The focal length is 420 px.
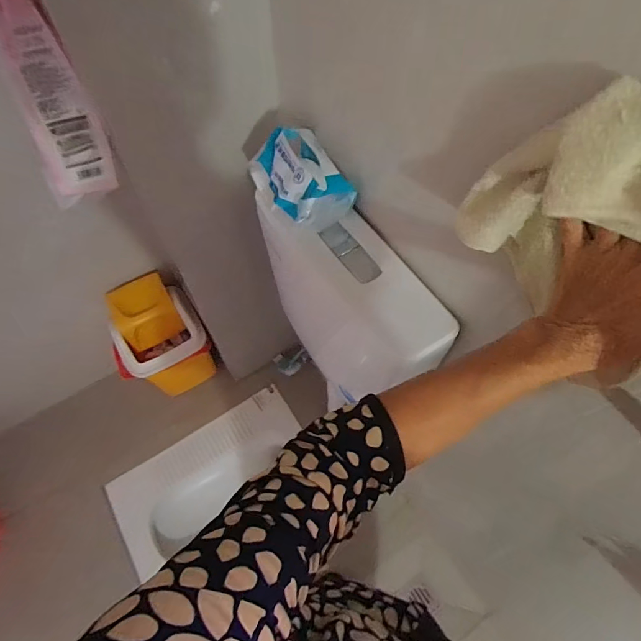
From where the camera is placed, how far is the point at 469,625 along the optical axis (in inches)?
44.33

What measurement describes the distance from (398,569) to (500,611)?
0.28 metres

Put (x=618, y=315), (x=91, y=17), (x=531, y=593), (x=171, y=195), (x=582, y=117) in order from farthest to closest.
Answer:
(x=531, y=593)
(x=171, y=195)
(x=91, y=17)
(x=618, y=315)
(x=582, y=117)

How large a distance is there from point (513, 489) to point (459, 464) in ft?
0.49

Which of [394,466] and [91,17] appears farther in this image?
[91,17]

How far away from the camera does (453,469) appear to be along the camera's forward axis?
122.1cm

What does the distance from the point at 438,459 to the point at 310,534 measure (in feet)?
3.57

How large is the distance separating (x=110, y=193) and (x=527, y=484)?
3.913 ft

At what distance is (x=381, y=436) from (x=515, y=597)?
3.681 ft

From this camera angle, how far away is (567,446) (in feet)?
3.52

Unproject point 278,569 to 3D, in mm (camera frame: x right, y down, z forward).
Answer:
(-23, 137, 230)

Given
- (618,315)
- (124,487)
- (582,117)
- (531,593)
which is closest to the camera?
(582,117)

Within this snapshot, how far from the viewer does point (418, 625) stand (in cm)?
43.4

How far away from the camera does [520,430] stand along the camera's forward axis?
1142mm

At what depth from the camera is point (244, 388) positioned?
136.2cm

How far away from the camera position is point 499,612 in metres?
1.11

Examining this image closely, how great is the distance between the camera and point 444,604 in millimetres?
1153

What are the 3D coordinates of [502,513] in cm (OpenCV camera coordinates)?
(50.0, 52.8, 114.5)

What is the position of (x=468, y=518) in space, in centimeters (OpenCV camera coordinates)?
(41.6, 55.8, 118.0)

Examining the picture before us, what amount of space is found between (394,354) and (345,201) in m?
0.21

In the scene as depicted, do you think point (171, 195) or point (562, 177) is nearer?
point (562, 177)

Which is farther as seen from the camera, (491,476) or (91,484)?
(91,484)

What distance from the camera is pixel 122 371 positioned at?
1.16 meters
